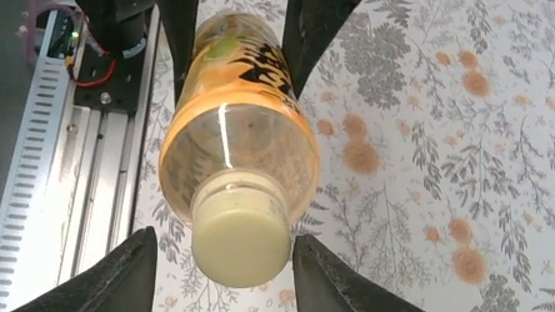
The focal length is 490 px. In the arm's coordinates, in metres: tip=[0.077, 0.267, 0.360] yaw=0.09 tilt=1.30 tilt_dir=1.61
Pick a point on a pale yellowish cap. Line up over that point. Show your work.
Pale yellowish cap: pixel (240, 238)
Where the gripper would land: (224, 243)
Offset right in the image ≈ 0.004 m
Offset up in the image ≈ 0.000 m
Image right, in the arm's axes = (cos(yaw), sin(yaw)) = (cos(0.09), sin(0.09)) = (0.996, 0.090)
Image up, in the arm's axes = (-sin(yaw), cos(yaw)) = (-0.090, 0.996)
Move = offset right · image right + offset up · image up = 0.004 · (0.996, 0.090) + 0.000 · (-0.090, 0.996) = (0.004, 0.000) m
New position = tip + move = (0.077, 0.267) + (0.004, 0.000) = (0.081, 0.267) m
Length of the move = √(0.004² + 0.000²) = 0.004 m
Already lined up (within 0.02 m)? 0.004 < 0.02, so yes
